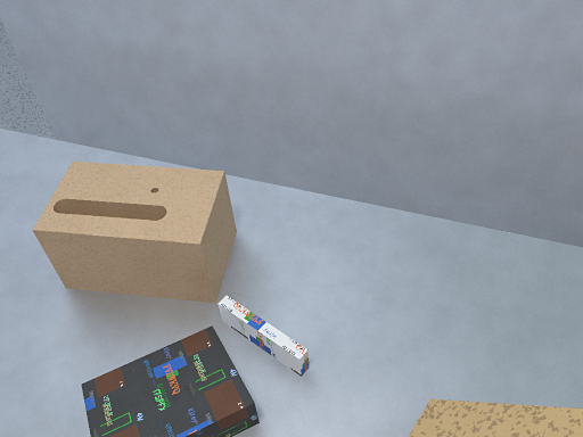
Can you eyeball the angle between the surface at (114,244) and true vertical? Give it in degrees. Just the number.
0
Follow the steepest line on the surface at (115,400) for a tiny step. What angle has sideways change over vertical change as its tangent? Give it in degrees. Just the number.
71
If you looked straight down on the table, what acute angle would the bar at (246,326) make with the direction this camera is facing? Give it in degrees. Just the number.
47
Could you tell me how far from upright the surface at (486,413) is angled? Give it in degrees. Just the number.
45
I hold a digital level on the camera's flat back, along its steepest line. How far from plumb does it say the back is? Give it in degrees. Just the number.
48
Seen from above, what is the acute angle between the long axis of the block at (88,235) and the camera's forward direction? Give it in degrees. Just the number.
77
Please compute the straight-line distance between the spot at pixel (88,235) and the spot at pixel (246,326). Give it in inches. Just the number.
5
